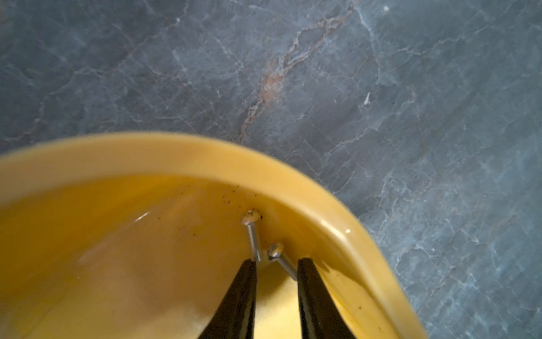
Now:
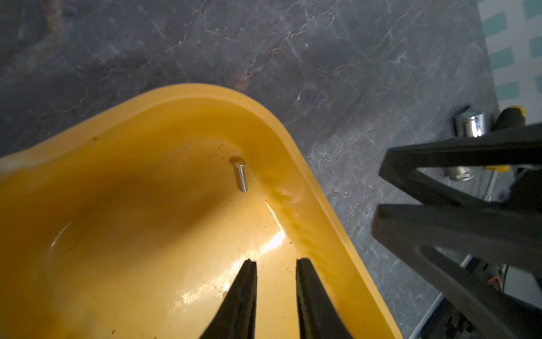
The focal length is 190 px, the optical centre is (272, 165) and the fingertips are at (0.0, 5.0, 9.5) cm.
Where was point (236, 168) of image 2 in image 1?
[249, 227]
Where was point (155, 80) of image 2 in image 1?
[140, 85]
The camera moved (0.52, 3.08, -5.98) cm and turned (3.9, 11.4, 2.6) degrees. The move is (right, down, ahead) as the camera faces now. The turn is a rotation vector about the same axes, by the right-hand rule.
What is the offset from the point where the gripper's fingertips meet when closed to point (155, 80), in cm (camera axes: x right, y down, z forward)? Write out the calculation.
Same point in image 1: (140, 85)
Lens distortion: small
Corrected for the turn = (140, 85) rotated by (-3.9, -11.4, -2.6) degrees = (75, 95)
Disparity in x = 75 − 155 = -80 px
Pixels from centre = 75 − 272 = -197 px
Depth = (focal length × move right − pixels from centre × move ahead) / disparity = (190 × 0.52 − (-197) × (-5.98)) / (-80) = (98.8 − 1178.06) / (-80) = -1079.26 / (-80) = 13.5 cm
Right of the camera ≈ -8.4 cm
Down from the camera ≈ -5.7 cm
Offset = (right, down, depth) − fingertips = (-8.4, -5.7, 13.5) − (0.0, 5.0, 9.5) = (-8.4, -10.7, 4.0) cm
Between the fingers? no
